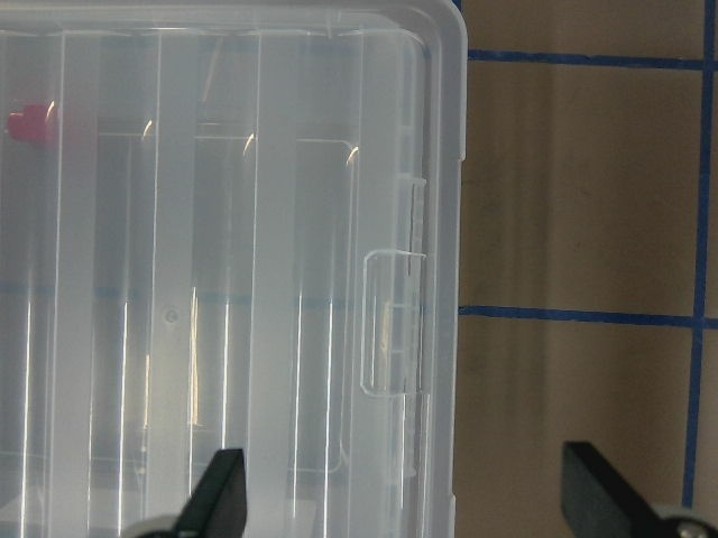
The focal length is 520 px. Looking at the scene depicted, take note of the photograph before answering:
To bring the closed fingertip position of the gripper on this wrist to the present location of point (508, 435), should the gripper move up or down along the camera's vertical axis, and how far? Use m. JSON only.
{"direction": "down", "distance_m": 0.097}

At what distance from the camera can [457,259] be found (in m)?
0.316

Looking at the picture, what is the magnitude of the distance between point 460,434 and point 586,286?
0.181 metres

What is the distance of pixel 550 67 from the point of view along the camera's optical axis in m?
0.486

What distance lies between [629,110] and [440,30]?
0.882 feet

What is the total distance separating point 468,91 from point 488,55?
0.127 ft

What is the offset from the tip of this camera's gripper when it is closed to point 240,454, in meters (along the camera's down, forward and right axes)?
(-0.007, -0.017, -0.045)

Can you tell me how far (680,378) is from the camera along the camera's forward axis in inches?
19.00

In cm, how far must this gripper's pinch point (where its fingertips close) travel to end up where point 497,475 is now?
37.1

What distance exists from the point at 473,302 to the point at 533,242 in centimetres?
7.8

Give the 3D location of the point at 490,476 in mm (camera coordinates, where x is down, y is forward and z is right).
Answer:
(194, 486, 121)

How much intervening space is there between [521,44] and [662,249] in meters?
0.232

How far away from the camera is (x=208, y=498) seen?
118 mm

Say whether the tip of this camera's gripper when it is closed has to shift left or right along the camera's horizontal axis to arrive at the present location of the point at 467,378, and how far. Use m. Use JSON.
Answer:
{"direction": "right", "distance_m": 0.087}

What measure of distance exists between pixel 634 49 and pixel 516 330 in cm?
28.4

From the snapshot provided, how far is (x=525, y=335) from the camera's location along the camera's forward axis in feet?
1.593

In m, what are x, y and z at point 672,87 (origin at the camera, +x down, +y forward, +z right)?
(-0.169, 0.483, 0.290)

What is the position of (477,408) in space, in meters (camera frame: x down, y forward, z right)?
(0.130, 0.486, 0.108)

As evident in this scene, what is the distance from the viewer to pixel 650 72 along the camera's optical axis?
1.587ft

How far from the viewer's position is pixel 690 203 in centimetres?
48.3

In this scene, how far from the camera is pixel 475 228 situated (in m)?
0.486

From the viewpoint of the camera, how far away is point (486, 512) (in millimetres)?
486
